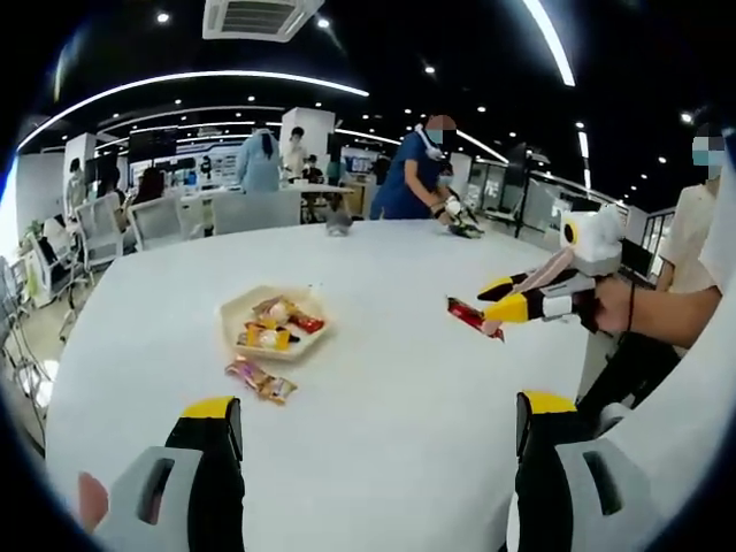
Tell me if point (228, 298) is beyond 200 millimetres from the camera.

Yes.

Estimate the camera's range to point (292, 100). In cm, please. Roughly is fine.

About 417 centimetres from the camera.

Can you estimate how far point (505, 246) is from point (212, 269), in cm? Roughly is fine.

Approximately 144 centimetres.

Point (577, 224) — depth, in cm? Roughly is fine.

Somewhere near 18 centimetres.

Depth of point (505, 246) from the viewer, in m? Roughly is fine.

Around 1.29 metres.

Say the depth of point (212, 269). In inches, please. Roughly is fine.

Approximately 23 inches.

